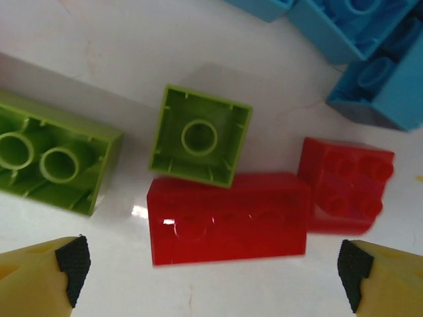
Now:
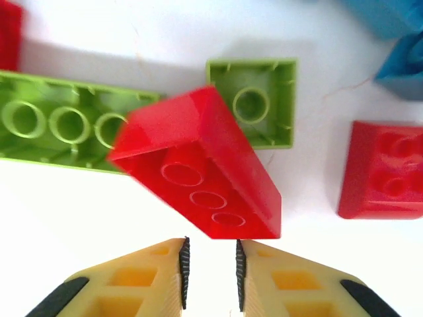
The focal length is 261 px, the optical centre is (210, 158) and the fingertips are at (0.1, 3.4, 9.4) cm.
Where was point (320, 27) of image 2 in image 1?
[276, 48]
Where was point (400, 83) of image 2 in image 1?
[348, 106]
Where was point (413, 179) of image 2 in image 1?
[354, 198]
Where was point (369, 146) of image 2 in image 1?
[317, 162]
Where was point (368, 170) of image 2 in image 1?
[315, 187]
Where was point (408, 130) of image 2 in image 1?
[351, 151]
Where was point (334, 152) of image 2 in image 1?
[286, 166]
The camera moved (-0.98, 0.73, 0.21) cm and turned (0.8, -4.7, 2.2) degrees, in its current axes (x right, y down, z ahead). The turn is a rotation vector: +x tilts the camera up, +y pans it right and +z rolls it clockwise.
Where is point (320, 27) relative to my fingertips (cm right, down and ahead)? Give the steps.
Same point in image 1: (276, 48)
Lens distortion: small
Corrected for the turn = (276, 48) rotated by (-0.8, 4.7, -2.2) degrees = (295, 47)
Shift in x = 295 - 320 = -25 px
Pixels from centre = 295 - 210 = 85 px
Depth = (focal length * move right - pixels from centre * move ahead) / shift = (261 * (-0.98) - 85 * 0.21) / (-25) = (-255.78 - 17.85) / (-25) = -273.63 / (-25) = 10.9 cm
Right of the camera = (x - centre x) * depth / focal length = (320 - 210) * 10.9 / 261 = 4.6 cm
Down from the camera = (y - centre y) * depth / focal length = (27 - 158) * 10.9 / 261 = -5.5 cm
Offset = (right, down, depth) - fingertips = (4.6, -5.5, 10.9) - (0.1, 3.4, 9.4) = (4.5, -8.9, 1.5) cm
Between the fingers? no
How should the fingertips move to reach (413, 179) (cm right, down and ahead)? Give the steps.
Same point in image 1: (354, 198)
Lens distortion: small
Corrected for the turn = (354, 198) rotated by (-0.8, 4.7, -2.2) degrees = (385, 198)
Shift in x = 385 - 413 = -28 px
Pixels from centre = 385 - 210 = 175 px
Depth = (focal length * move right - pixels from centre * move ahead) / shift = (261 * (-0.98) - 175 * 0.21) / (-28) = (-255.78 - 36.75) / (-28) = -292.53 / (-28) = 10.4 cm
Right of the camera = (x - centre x) * depth / focal length = (413 - 210) * 10.4 / 261 = 8.1 cm
Down from the camera = (y - centre y) * depth / focal length = (179 - 158) * 10.4 / 261 = 0.8 cm
Offset = (right, down, depth) - fingertips = (8.1, 0.8, 10.4) - (0.1, 3.4, 9.4) = (8.0, -2.6, 1.0) cm
Between the fingers? no
